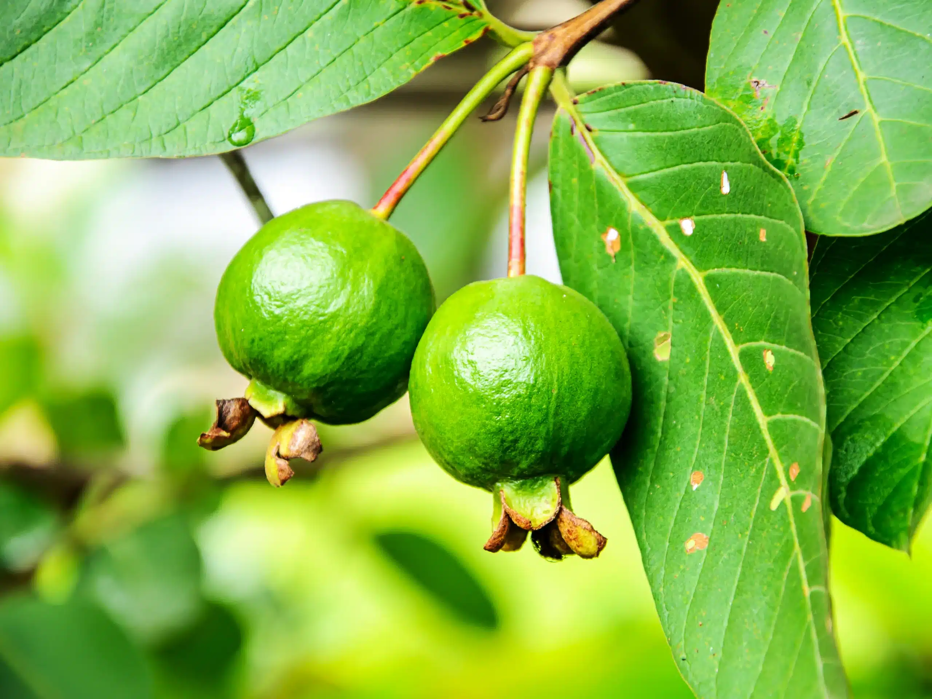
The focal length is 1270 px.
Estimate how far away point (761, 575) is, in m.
0.195
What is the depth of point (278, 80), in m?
0.215
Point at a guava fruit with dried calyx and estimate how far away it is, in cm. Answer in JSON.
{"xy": [318, 324], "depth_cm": 20.1}
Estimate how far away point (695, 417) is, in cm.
20.2
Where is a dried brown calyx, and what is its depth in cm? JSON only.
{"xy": [274, 417], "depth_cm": 21.2}
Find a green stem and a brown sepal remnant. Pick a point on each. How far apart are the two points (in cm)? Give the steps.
Green stem: pixel (521, 166), depth ~ 21.4 cm
Brown sepal remnant: pixel (547, 533), depth ~ 20.5 cm
Difference in the image plane ~ 6.1 cm
Depth difference = 21.4 - 20.5 = 0.9 cm
Total distance = sqrt(difference in the image plane**2 + depth difference**2) = sqrt(6.1**2 + 0.9**2) = 6.2 cm
